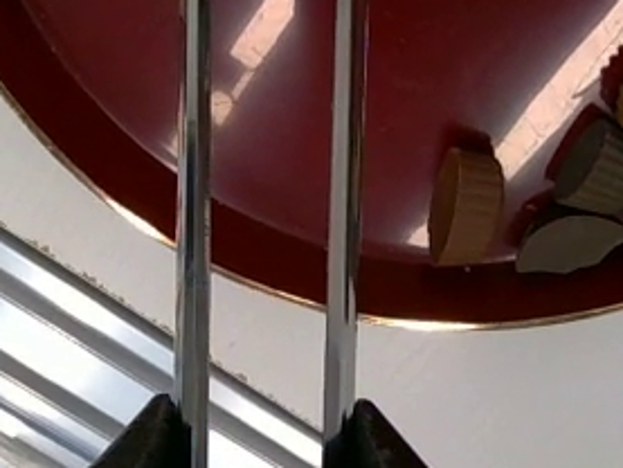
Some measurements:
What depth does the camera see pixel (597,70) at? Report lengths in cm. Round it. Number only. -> 26
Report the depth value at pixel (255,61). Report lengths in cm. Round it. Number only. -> 26
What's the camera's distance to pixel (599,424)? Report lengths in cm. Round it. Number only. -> 31
